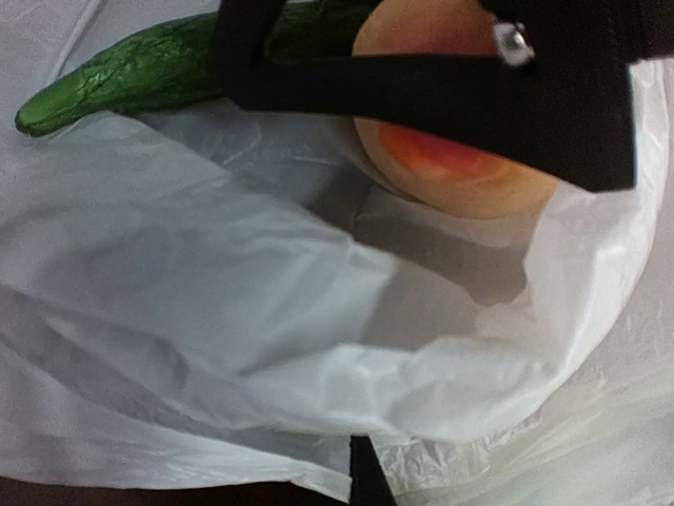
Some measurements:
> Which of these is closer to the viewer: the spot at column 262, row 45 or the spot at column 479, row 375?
The spot at column 262, row 45.
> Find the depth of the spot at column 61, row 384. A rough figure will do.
3 inches.
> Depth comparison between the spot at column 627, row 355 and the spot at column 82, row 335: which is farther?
The spot at column 627, row 355.
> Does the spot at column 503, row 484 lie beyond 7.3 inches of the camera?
Nope.
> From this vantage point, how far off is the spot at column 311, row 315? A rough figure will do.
4 inches.
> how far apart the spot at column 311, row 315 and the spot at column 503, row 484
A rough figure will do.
4 inches.
